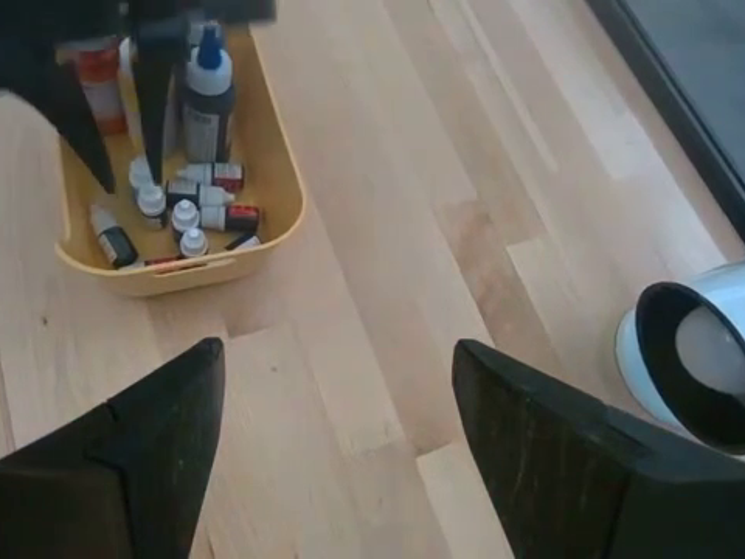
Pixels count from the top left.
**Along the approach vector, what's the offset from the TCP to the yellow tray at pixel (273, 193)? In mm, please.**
249

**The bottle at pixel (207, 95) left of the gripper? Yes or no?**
Yes.

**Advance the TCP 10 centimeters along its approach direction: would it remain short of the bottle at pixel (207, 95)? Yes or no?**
Yes.

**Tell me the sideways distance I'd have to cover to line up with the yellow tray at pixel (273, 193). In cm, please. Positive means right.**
-3.1

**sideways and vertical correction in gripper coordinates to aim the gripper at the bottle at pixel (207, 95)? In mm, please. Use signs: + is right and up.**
(-70, 53)

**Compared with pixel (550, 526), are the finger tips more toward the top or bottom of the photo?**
Top.

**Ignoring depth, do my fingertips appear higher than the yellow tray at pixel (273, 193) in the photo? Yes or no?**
No.

